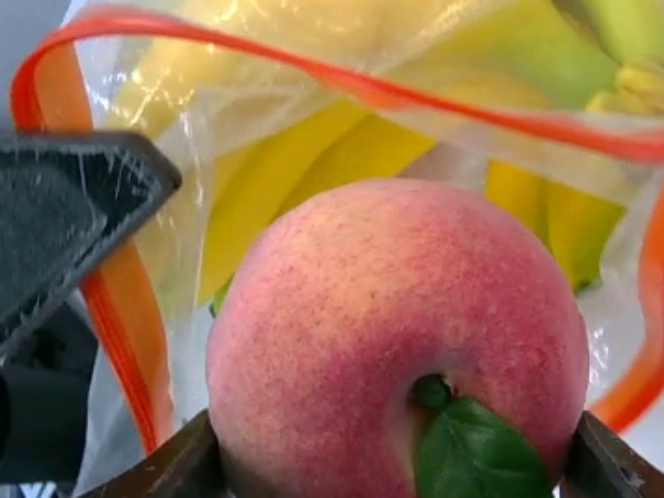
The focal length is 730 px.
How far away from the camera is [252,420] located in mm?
115

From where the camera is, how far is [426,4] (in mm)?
170

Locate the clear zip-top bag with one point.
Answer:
[385,41]

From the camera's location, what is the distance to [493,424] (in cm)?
10.7

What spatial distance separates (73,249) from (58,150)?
17mm

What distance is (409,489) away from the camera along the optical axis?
0.113 metres

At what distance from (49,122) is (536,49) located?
0.105 metres

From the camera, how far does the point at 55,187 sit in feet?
0.433

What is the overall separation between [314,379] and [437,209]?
0.035 meters

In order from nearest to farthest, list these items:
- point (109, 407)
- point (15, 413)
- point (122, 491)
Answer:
1. point (122, 491)
2. point (15, 413)
3. point (109, 407)

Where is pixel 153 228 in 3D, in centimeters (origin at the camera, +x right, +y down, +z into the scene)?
(-3.5, -0.4, 15.3)

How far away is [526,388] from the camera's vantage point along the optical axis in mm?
111

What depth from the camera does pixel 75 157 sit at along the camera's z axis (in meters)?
0.132

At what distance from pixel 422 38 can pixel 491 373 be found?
90 mm

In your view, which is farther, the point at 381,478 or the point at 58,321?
the point at 58,321

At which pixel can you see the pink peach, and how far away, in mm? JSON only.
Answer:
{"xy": [385, 368], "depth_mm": 110}

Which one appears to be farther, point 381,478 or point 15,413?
point 15,413

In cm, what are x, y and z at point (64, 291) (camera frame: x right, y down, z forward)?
(-4.7, 0.8, 13.5)

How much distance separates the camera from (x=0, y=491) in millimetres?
478
